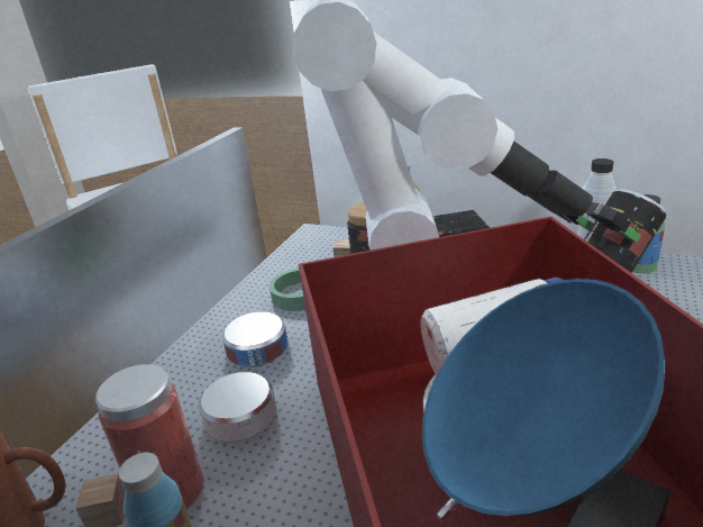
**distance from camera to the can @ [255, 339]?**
Around 73.0 cm.

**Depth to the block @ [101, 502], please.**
Around 52.5 cm.

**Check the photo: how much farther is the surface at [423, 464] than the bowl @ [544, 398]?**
Around 12.4 cm.

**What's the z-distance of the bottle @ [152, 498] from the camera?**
Around 44.0 cm.

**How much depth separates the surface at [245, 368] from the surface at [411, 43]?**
Around 23.6 cm.

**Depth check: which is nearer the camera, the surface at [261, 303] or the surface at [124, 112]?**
The surface at [261, 303].

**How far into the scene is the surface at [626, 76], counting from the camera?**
Around 87.2 cm.

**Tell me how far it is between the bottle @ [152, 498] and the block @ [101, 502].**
Around 12.1 cm.

